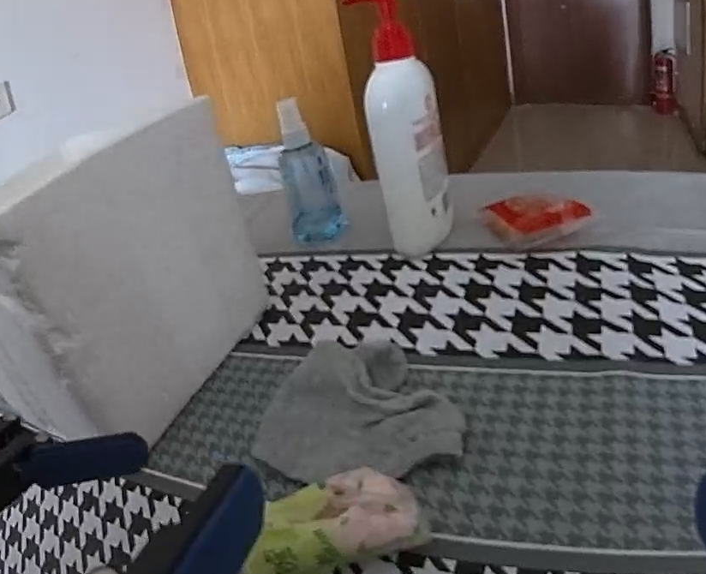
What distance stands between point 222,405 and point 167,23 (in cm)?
158.0

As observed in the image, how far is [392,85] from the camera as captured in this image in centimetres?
33.6

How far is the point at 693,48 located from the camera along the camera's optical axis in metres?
2.201

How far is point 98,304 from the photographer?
253 millimetres

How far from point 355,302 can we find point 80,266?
187mm

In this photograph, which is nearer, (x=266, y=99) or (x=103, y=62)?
(x=103, y=62)

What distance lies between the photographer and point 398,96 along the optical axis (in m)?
0.338

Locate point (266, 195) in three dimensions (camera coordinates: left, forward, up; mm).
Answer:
(105, 608, 106)

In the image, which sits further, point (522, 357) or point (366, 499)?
point (522, 357)

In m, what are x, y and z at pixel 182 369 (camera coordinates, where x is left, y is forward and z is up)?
(0.107, 0.308, -0.048)

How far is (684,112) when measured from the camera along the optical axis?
2.621 meters

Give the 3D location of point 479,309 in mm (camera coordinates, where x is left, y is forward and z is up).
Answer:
(-78, 318, -14)

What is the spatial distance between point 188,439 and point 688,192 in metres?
0.435

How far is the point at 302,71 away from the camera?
1.440m

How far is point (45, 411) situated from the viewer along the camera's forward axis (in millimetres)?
290

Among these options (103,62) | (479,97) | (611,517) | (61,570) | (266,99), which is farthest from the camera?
(479,97)

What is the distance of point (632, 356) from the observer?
0.246 m

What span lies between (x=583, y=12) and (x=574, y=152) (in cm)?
131.5

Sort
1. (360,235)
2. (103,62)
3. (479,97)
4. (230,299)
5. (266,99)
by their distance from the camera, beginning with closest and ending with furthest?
1. (230,299)
2. (360,235)
3. (103,62)
4. (266,99)
5. (479,97)

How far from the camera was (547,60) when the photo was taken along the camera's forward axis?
3289 millimetres

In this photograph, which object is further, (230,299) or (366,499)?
(230,299)

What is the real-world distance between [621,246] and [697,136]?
2686mm
